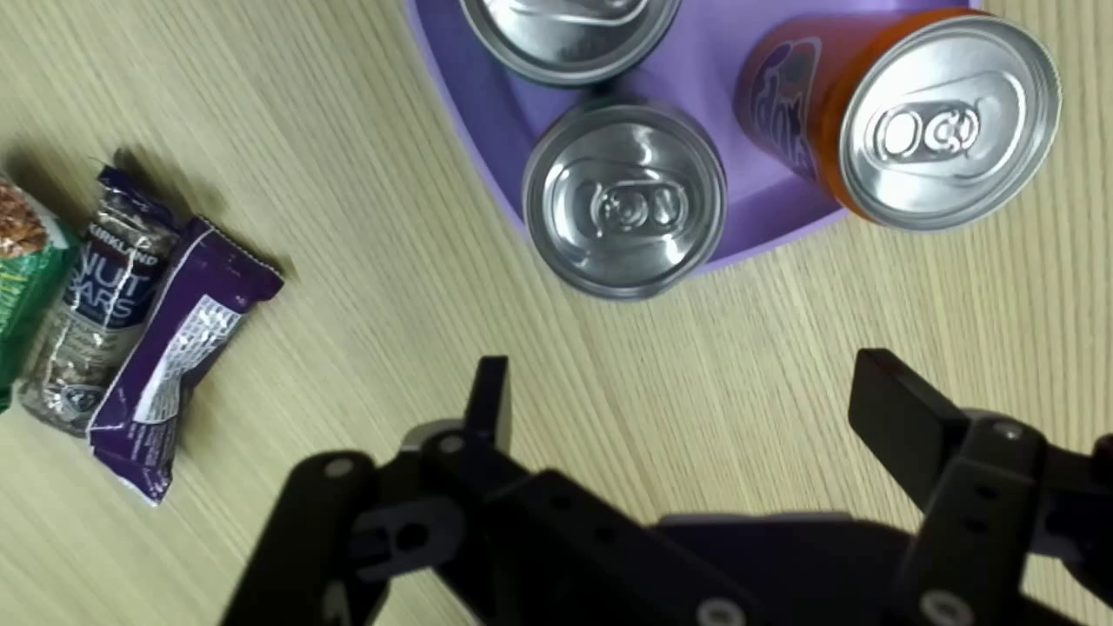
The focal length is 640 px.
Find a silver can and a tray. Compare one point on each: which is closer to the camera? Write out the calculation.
Silver can: at (623, 188), depth ≈ 18.0 cm
Tray: at (504, 109), depth ≈ 25.8 cm
Depths: 18.0 < 25.8
Closer to the camera: silver can
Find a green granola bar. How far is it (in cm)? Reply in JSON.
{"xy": [36, 240], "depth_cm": 27.1}
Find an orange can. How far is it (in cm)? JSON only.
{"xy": [902, 103], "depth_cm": 15.5}
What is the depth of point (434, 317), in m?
0.303
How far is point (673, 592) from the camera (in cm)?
7.4
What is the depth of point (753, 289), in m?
0.291
